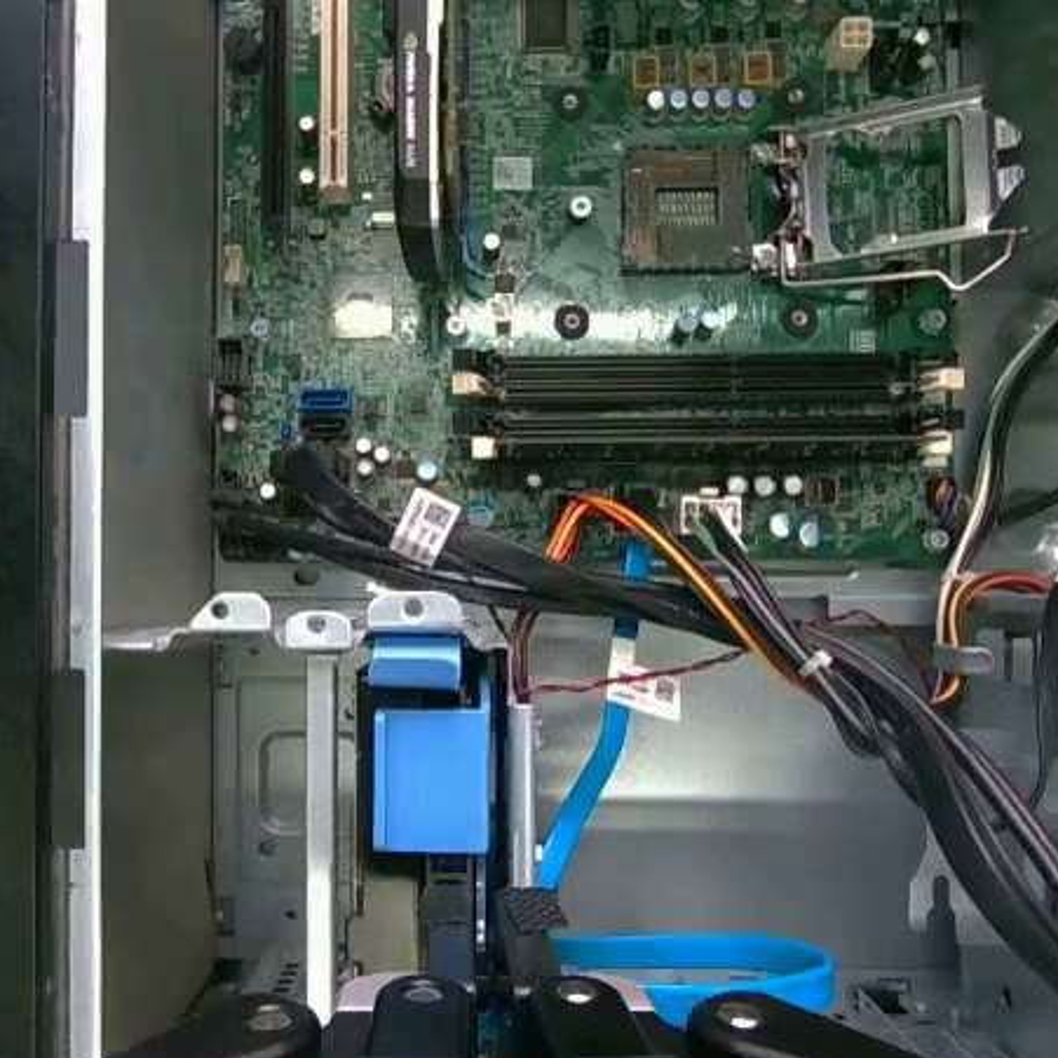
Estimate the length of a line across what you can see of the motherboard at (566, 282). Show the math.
Actual size: about 23.8 cm
Edges: (219, 282), (941, 282)
Apparent size = 941 - 219 = 722 px
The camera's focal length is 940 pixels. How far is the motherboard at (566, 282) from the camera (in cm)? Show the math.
Depth = focal length * actual size / apparent size = 940 * 23.8 / 722 = 31.0 cm
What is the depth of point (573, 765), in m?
0.324
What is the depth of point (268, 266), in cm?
31.6
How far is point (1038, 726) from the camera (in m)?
0.233
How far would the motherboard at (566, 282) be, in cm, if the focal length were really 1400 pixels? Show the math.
Depth = focal length * actual size / apparent size = 1400 * 23.8 / 722 = 46.1 cm
